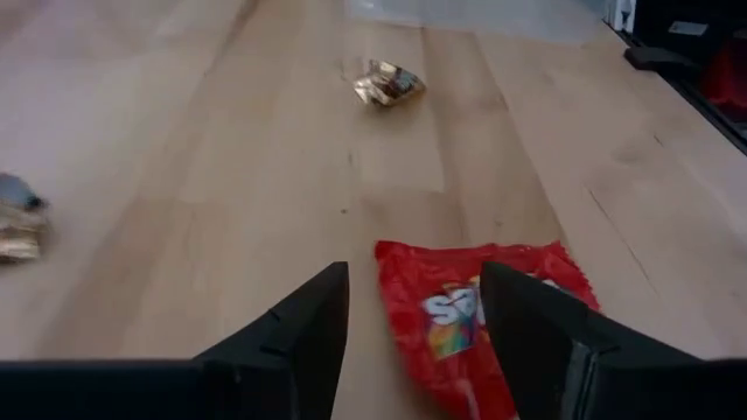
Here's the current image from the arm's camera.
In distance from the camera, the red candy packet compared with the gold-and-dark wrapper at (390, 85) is closer.
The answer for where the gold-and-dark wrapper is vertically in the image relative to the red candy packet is up.
